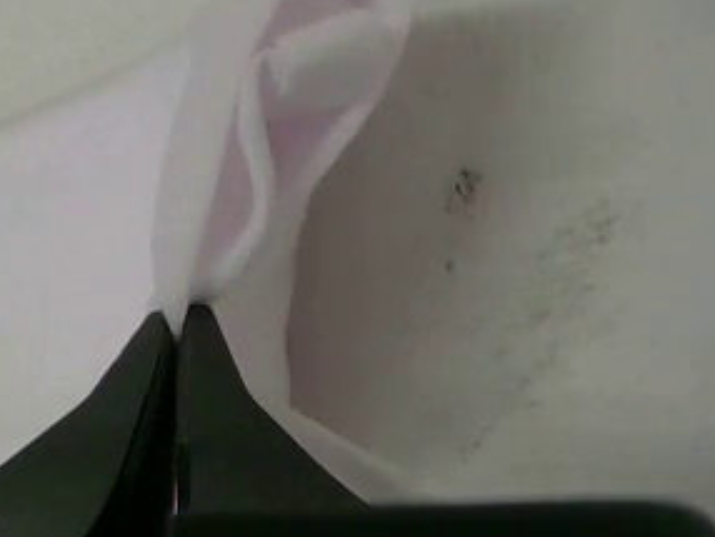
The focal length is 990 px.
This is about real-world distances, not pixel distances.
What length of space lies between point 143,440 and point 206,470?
1.2cm

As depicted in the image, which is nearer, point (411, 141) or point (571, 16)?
point (571, 16)

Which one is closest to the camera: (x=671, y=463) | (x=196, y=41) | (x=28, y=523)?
(x=28, y=523)

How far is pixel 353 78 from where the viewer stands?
0.188 metres

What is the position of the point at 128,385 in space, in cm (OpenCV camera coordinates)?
(-2.6, 1.3, 11.0)

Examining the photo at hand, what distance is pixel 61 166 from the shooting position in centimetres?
30.0

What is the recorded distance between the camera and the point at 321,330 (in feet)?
0.832

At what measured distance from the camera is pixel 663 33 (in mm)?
191

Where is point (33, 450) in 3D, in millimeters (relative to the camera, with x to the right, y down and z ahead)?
(-31, 17, 91)

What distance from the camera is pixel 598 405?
208 millimetres

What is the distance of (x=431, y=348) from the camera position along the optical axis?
0.762 feet

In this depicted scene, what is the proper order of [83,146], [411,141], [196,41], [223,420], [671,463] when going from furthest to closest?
[83,146], [196,41], [411,141], [671,463], [223,420]

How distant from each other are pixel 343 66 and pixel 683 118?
64 mm

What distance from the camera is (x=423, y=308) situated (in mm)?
233

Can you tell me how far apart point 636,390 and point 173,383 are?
11.5cm

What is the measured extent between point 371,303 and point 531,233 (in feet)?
0.154

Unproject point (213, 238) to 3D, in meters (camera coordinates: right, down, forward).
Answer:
(-0.025, -0.005, 0.168)

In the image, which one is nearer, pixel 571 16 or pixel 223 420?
pixel 223 420

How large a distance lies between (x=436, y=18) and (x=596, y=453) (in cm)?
9.9

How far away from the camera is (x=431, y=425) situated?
23.5 centimetres

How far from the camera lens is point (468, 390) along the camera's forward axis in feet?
0.745

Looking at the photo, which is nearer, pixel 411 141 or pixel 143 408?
pixel 143 408

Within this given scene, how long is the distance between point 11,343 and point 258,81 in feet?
0.631
